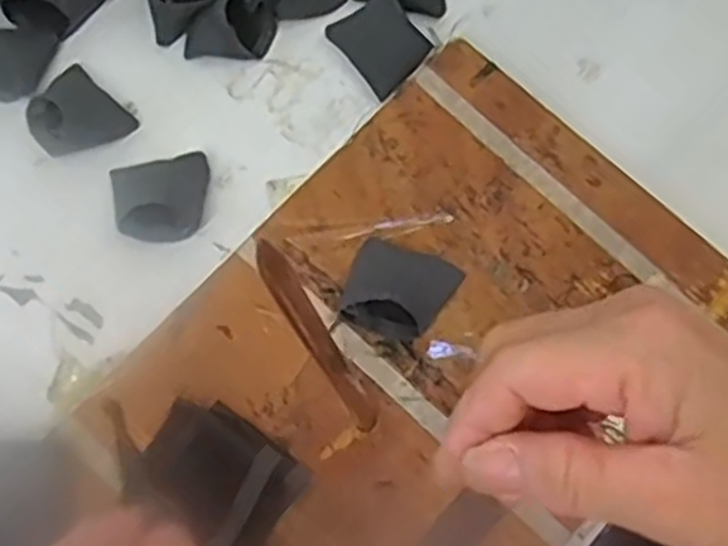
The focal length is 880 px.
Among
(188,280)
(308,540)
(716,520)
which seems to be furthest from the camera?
(188,280)

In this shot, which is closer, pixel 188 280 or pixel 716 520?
pixel 716 520

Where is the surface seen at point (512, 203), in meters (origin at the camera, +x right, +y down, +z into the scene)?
(0.064, -0.030, 0.375)

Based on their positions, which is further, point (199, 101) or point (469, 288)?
point (199, 101)

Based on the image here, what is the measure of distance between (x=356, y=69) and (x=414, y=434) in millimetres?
166

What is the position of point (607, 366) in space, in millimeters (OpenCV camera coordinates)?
(60, 23, 215)

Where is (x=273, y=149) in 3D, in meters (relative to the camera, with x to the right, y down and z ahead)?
(-0.040, -0.055, 0.396)

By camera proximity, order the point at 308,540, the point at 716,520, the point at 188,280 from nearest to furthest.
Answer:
the point at 716,520, the point at 308,540, the point at 188,280

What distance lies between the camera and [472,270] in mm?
367

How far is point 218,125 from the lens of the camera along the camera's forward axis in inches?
15.75

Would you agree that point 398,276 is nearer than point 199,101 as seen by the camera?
Yes

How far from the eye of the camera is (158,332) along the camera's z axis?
0.362 m

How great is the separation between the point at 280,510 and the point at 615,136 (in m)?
0.220

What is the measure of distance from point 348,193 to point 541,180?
0.272 feet

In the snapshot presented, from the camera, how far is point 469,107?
38.6 centimetres

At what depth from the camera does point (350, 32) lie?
0.397 meters

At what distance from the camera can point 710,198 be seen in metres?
0.388

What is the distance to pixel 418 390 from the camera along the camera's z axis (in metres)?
0.355

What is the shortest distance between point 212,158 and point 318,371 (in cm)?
11.1

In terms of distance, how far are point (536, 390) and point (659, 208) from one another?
0.176 meters

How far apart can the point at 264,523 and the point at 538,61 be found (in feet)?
0.774

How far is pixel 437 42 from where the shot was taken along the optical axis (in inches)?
15.53

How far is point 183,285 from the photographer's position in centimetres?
37.8
